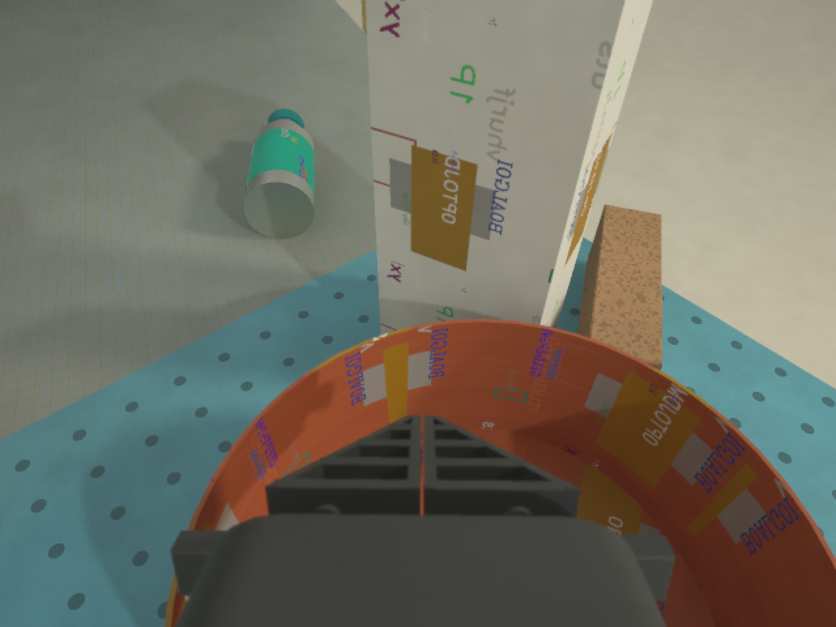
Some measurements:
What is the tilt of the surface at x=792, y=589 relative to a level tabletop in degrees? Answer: about 89 degrees
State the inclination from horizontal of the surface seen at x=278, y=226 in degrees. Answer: about 90 degrees
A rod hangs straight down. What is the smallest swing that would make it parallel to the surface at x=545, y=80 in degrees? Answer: about 0 degrees
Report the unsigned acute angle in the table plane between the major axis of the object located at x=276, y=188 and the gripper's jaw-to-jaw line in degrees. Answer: about 82 degrees
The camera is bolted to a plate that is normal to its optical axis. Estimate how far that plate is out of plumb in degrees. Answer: about 46 degrees
